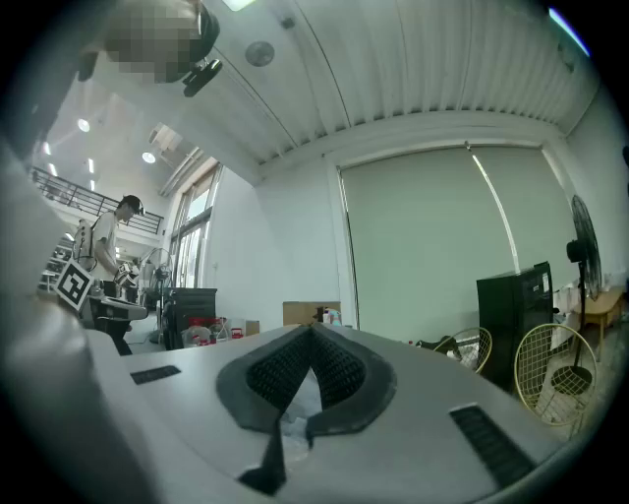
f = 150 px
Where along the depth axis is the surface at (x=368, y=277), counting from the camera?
about 1.37 meters

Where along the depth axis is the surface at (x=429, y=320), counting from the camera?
about 1.05 meters

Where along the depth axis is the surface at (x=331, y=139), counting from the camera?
about 1.58 meters

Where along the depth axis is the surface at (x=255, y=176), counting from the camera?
about 1.92 meters

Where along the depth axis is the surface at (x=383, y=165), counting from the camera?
about 1.53 meters

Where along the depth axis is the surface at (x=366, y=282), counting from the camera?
about 1.36 meters

